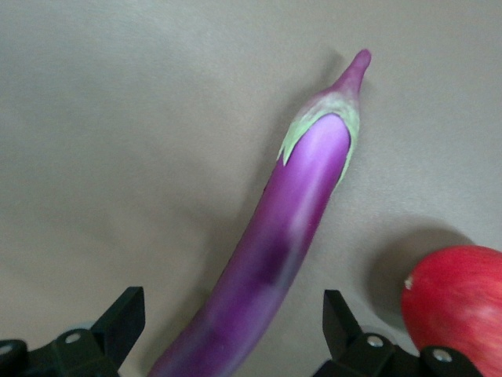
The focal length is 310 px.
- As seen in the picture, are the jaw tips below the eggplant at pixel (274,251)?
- yes
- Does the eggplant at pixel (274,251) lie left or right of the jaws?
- right
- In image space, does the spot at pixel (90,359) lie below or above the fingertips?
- below
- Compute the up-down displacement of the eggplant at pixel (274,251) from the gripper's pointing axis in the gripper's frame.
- 32 mm up
